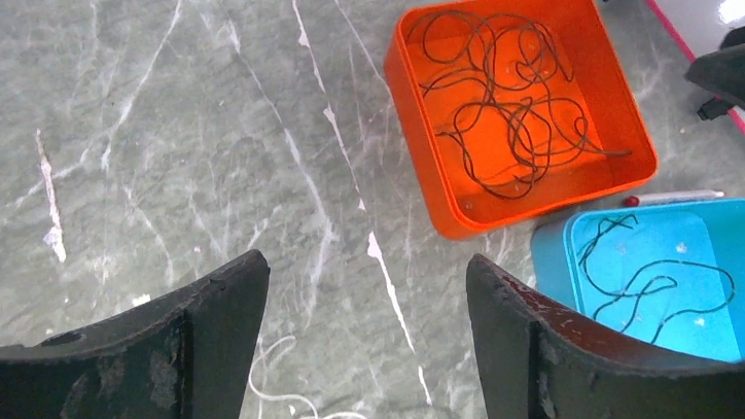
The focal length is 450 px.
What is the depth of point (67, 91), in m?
0.349
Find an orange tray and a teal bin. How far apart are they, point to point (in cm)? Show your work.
Orange tray: pixel (565, 7), depth ≈ 40.2 cm
Teal bin: pixel (665, 270), depth ≈ 40.2 cm
Difference in the image plane ≈ 25.6 cm
Depth difference = 40.2 - 40.2 = 0.0 cm
Total distance = sqrt(difference in the image plane^2 + depth difference^2) = sqrt(25.6^2 + 0.0^2) = 25.6 cm
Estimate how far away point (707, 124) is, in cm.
44.9
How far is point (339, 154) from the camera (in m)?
0.376
